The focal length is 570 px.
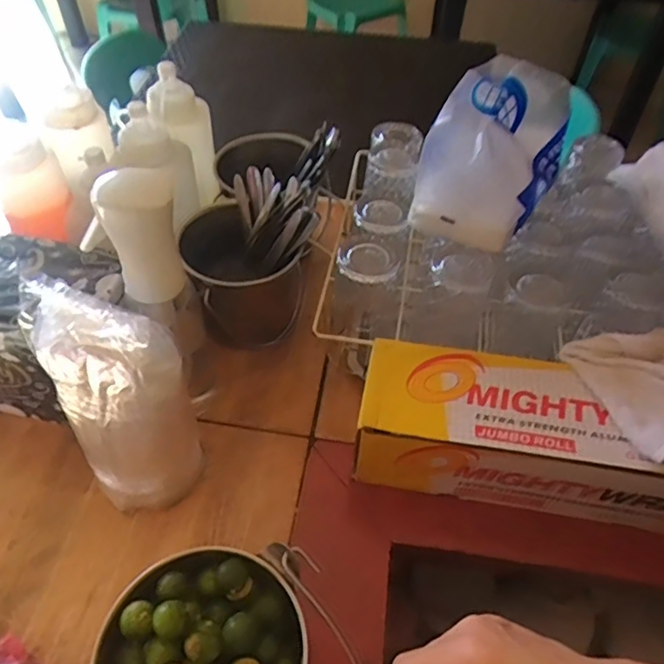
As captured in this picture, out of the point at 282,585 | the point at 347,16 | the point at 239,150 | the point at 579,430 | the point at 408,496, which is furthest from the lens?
the point at 347,16

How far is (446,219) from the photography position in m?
0.548

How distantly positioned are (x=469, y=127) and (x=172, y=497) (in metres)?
0.436

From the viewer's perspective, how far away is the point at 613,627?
3.319ft

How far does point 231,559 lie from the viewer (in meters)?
0.410

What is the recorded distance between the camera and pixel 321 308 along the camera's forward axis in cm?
61.9

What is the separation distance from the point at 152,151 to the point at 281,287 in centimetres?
20.5

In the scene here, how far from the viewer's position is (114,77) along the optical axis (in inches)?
50.84

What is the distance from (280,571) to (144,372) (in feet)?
0.552

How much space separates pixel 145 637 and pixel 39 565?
20.1cm

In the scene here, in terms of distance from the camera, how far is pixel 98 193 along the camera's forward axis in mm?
413

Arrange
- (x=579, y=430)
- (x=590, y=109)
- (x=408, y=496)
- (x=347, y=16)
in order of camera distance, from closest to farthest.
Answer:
(x=579, y=430)
(x=408, y=496)
(x=590, y=109)
(x=347, y=16)

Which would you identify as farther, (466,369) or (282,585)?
(466,369)

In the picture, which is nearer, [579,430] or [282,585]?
[282,585]

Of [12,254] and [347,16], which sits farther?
[347,16]

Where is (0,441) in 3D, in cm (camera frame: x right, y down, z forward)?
(-34.1, 11.3, 59.1)

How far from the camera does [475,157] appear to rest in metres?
0.505

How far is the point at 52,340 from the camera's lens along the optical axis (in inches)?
16.27

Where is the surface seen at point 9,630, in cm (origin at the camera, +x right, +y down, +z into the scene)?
(-27.1, 25.1, 48.3)

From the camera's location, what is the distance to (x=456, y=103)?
551 millimetres

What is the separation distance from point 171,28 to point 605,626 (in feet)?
7.224

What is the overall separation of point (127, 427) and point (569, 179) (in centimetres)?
59.2

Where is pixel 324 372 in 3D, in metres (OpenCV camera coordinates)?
(-0.008, 0.046, 0.656)
